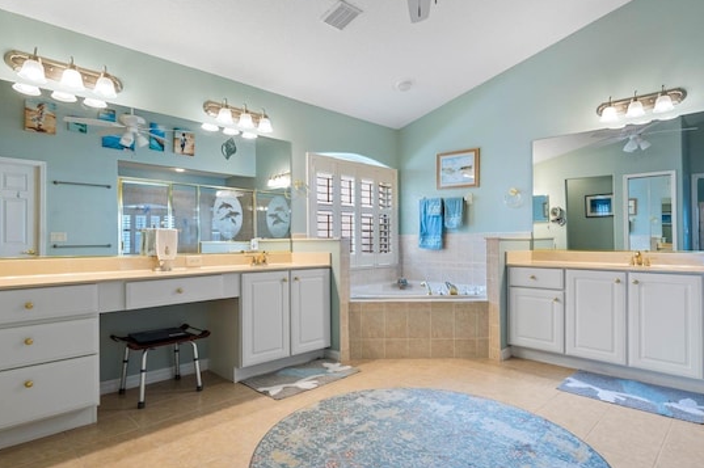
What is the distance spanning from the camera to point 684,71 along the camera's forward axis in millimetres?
3144

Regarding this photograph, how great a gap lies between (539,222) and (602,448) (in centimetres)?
243

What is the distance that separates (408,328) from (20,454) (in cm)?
264

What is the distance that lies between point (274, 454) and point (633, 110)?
3774 millimetres

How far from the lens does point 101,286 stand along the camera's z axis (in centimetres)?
238

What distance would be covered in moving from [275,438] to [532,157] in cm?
353

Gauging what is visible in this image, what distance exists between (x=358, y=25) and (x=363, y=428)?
297 cm

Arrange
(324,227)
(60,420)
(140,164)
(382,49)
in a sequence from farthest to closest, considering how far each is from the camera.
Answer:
(324,227), (382,49), (140,164), (60,420)

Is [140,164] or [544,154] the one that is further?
[544,154]

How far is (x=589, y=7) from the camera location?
345 cm

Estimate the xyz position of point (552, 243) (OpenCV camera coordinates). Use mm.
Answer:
(1954, 91, 3870)

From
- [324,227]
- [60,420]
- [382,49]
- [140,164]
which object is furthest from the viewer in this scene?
[324,227]

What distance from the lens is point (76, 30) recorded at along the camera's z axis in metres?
2.84

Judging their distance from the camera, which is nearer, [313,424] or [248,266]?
[313,424]

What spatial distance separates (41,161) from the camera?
8.57 ft

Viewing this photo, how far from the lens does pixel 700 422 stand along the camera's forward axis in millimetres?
2223

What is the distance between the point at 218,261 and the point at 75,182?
1.14m

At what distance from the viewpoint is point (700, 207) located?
298 centimetres

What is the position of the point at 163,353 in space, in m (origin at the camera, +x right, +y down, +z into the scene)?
(-1.44, 0.92, 3.17)

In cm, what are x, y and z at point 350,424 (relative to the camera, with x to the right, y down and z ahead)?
(0, 108, 230)

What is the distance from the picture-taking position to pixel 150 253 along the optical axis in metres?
3.02

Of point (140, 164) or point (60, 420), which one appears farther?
point (140, 164)

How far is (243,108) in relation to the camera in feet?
12.2
